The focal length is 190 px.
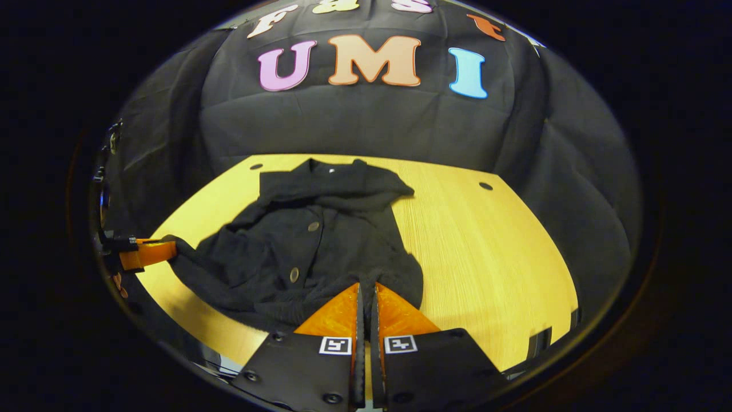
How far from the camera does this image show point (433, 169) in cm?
65.7

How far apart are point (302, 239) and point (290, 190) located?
0.152 m

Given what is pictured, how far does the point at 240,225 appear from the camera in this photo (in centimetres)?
33.1

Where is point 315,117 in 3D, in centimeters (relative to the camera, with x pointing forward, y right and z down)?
(63.9, -18.3, -49.5)

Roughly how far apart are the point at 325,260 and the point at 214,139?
95.5 cm

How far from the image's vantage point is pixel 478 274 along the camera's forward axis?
279 millimetres

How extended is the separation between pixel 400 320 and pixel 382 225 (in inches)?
11.04

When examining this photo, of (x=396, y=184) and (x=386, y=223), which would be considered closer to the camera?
(x=386, y=223)

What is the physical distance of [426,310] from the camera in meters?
0.233

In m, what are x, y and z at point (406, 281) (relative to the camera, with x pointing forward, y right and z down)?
(0.260, 0.067, 0.096)

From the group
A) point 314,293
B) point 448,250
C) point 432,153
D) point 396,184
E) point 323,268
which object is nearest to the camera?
point 314,293

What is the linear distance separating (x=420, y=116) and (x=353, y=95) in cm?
27.9

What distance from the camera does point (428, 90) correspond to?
520mm

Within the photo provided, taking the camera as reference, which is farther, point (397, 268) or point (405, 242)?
point (405, 242)

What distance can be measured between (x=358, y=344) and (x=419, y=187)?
1.711 ft

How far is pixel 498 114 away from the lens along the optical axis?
0.512 meters

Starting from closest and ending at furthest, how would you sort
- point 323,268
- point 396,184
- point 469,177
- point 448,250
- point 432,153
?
point 323,268 → point 448,250 → point 396,184 → point 469,177 → point 432,153

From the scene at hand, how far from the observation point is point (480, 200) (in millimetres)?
488

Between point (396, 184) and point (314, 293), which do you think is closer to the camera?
point (314, 293)

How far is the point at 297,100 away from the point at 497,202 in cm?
85.4

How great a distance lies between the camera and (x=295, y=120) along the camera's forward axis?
25.38 inches

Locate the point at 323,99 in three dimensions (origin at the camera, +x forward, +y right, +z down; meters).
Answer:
(0.584, -0.149, -0.561)

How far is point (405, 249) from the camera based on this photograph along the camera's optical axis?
0.328 metres
